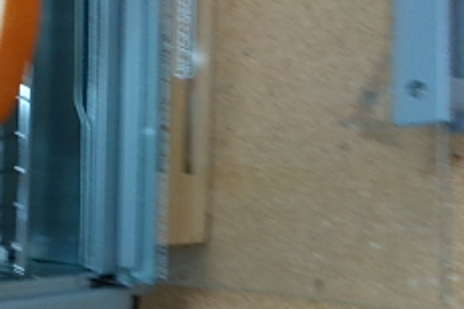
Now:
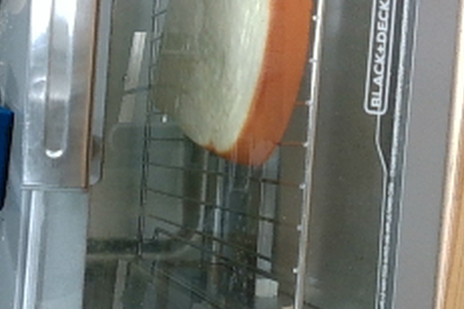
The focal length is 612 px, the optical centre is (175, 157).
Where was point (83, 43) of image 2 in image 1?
out of view
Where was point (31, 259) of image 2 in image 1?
out of view
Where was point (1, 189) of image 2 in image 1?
out of view
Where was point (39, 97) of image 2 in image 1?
out of view
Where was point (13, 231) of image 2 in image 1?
out of view
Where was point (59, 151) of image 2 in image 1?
out of view
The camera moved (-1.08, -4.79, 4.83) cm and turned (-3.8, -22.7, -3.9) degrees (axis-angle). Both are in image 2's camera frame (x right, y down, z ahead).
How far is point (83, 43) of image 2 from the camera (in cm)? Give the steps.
Match in image 1: out of view, so can't triangulate
Depth by eye ≈ 19.3 cm
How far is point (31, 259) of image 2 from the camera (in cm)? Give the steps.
Match in image 1: out of view, so can't triangulate
Depth by eye ≈ 24.5 cm
